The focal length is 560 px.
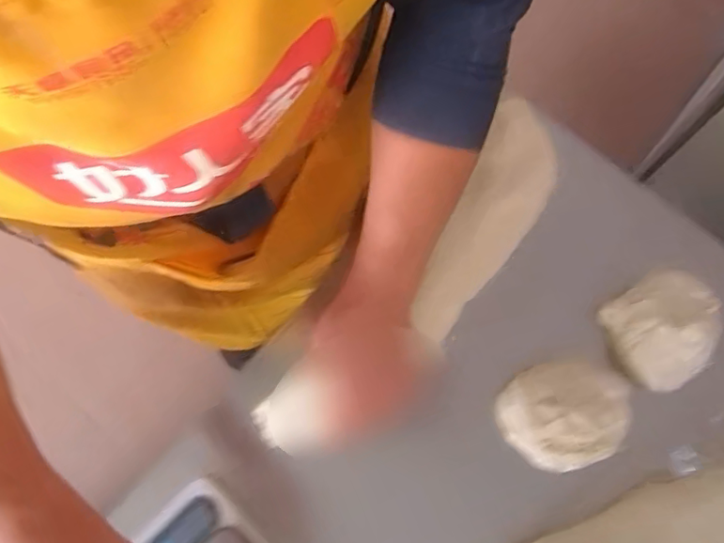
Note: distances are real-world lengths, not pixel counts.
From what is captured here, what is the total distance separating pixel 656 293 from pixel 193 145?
1.351 feet

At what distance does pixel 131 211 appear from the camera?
0.321 metres

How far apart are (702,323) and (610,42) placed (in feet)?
6.471

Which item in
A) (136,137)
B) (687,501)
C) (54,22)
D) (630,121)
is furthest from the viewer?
(630,121)

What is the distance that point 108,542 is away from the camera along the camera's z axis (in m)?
0.320

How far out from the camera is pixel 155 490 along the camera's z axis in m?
0.605

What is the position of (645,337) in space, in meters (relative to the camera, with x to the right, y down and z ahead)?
(0.253, 0.059, 0.479)

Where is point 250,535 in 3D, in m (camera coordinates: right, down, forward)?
(-0.096, 0.228, 0.489)

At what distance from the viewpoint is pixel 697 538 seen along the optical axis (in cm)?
41.8

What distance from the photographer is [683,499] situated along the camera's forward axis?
0.439 m

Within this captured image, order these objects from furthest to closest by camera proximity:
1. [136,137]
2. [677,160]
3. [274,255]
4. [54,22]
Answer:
[677,160]
[274,255]
[136,137]
[54,22]

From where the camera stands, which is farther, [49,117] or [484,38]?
[484,38]

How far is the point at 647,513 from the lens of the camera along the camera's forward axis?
443 mm

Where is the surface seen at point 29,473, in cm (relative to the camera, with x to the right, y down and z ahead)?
(-18.1, 11.0, 31.7)

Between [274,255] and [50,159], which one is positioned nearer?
[50,159]

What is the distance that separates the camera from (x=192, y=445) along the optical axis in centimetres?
65.9

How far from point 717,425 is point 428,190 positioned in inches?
12.99

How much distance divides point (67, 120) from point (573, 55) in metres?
2.325

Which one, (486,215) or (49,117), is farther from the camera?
(486,215)

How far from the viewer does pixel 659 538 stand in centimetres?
42.7

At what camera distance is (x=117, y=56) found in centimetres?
19.7

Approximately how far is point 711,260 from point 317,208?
14.90 inches

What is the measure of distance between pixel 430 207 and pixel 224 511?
1.053 feet
